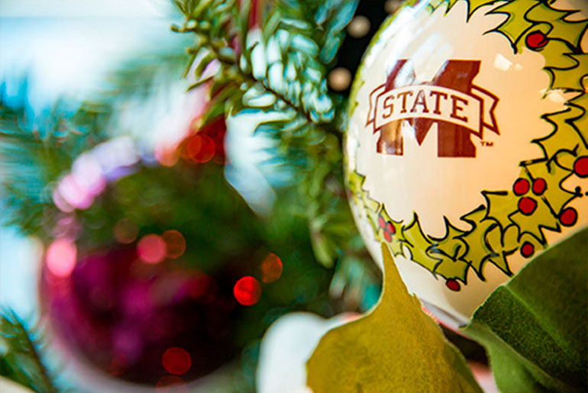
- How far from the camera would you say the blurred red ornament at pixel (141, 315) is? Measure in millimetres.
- 276 mm
